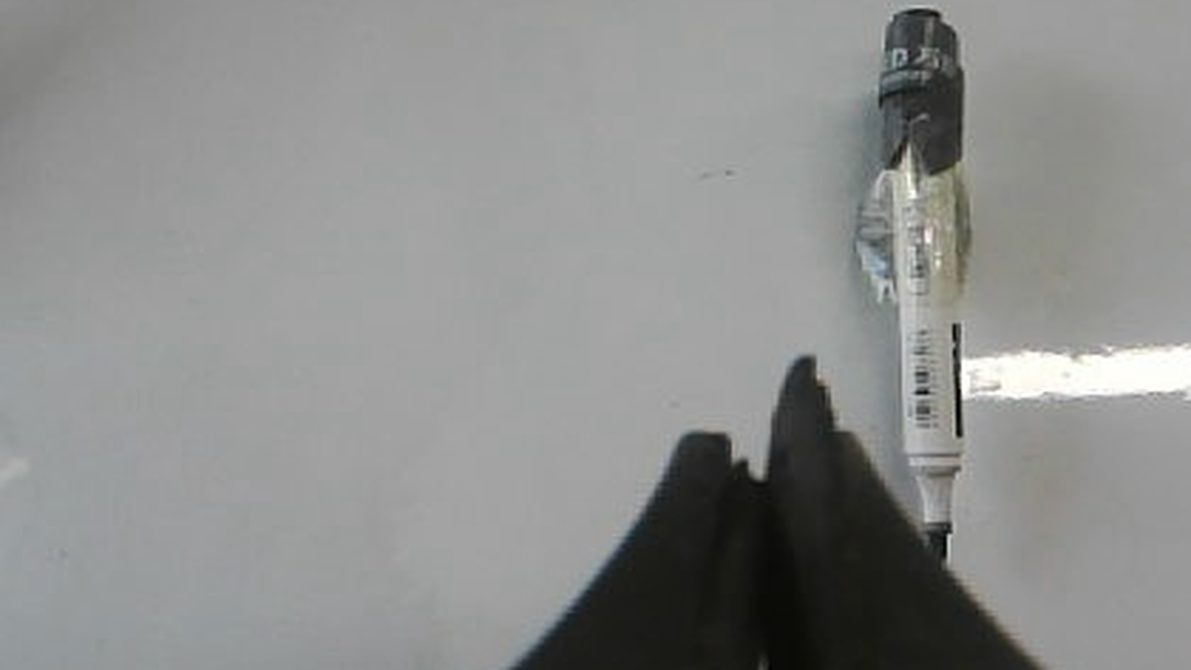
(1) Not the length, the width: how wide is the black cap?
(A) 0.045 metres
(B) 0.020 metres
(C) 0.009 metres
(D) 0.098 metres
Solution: B
